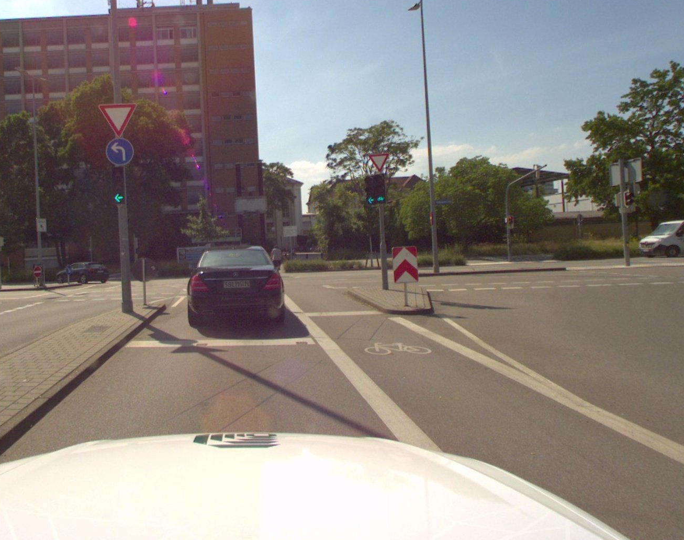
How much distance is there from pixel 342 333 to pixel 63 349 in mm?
4387

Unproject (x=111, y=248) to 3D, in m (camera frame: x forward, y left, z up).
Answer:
(56.24, 27.64, 2.47)

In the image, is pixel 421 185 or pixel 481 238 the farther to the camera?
pixel 481 238

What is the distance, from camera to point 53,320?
10137 millimetres

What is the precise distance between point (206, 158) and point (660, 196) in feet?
175

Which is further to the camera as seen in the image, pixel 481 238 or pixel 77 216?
pixel 481 238

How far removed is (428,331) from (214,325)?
3.72 meters

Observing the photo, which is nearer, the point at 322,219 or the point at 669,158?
the point at 669,158

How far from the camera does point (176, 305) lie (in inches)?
497

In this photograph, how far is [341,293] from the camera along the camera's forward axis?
14981 mm

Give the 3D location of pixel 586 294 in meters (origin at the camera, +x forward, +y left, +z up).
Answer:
(13.80, -5.56, -0.52)

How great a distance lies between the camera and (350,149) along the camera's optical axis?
7031 cm

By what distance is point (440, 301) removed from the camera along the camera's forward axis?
42.7 feet

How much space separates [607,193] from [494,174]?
458 inches

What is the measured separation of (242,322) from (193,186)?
2689 inches

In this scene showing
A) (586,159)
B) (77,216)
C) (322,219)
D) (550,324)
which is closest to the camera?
(550,324)

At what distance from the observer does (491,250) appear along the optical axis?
45858mm

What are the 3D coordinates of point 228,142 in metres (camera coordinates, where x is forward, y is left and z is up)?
(74.47, 17.61, 19.14)

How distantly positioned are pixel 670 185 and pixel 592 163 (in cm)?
613

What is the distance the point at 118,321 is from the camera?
8851 millimetres

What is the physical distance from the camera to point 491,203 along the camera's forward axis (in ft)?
134

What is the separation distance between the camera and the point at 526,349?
25.0ft

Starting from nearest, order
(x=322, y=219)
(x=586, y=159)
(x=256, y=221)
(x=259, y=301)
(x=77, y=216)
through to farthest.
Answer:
(x=259, y=301) → (x=77, y=216) → (x=586, y=159) → (x=256, y=221) → (x=322, y=219)
